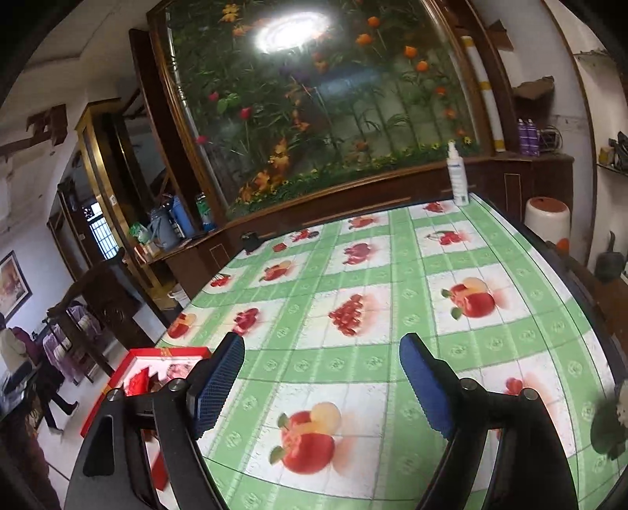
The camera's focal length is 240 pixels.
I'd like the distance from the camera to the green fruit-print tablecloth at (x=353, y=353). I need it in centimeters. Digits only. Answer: 29.7
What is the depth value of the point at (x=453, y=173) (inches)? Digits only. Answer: 20.6
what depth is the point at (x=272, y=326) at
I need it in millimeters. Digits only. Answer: 405
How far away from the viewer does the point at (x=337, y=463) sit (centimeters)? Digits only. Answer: 17.7
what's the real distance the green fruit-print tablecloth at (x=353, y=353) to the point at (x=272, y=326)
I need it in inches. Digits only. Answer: 6.5
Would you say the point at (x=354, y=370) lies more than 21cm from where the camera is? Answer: yes
